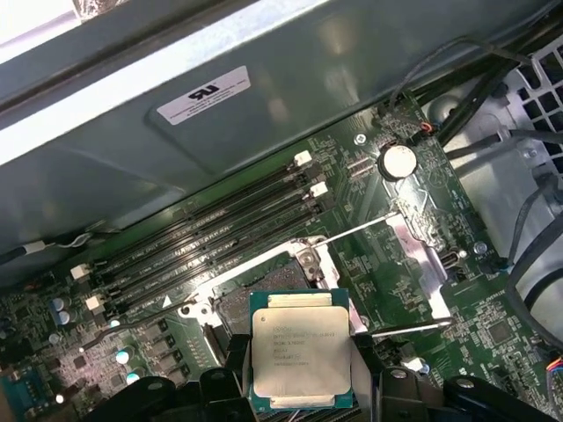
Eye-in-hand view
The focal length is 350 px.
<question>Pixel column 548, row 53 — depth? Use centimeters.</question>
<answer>19.3 cm.</answer>
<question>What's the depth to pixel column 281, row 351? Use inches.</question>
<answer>5.9 in.</answer>
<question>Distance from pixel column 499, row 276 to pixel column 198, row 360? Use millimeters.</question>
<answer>194 mm.</answer>
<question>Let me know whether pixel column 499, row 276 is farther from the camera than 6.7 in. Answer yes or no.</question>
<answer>Yes.</answer>
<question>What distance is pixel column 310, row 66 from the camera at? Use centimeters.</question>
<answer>12.7 cm.</answer>
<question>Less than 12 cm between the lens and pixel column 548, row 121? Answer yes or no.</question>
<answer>No.</answer>
